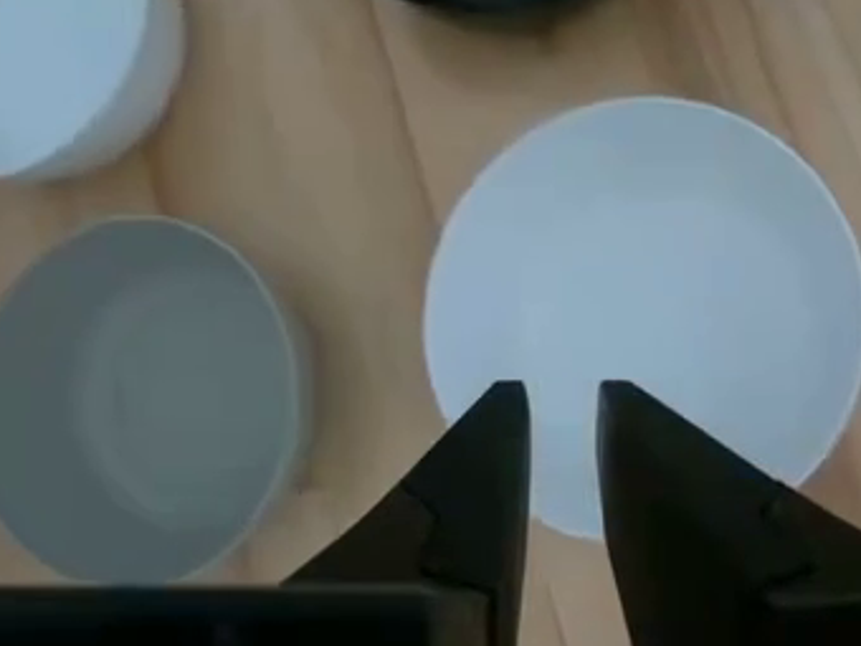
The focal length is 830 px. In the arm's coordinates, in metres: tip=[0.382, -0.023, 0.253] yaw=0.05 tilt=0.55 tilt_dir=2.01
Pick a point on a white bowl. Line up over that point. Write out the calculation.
White bowl: at (649, 305)
Going straight down, the gripper lands at: (656, 398)
Gap right in the picture ≈ -0.002 m
Gap up in the picture ≈ 0.039 m
Picture right, in the arm's axes = (cos(yaw), sin(yaw)) = (cos(0.05), sin(0.05)) = (0.999, 0.050)
Picture up, in the arm's axes = (-sin(yaw), cos(yaw)) = (-0.050, 0.999)
Move = gap right × picture right + gap up × picture up = -0.002 × (0.999, 0.050) + 0.039 × (-0.050, 0.999) = (-0.004, 0.039) m
Target = tip + move = (0.382, -0.023) + (-0.004, 0.039) = (0.378, 0.016) m
Distance to move = √((-0.004)² + 0.039²) = 0.039 m
Lined up before the move (within 0.02 m)? 0.039 ≥ 0.02, so no
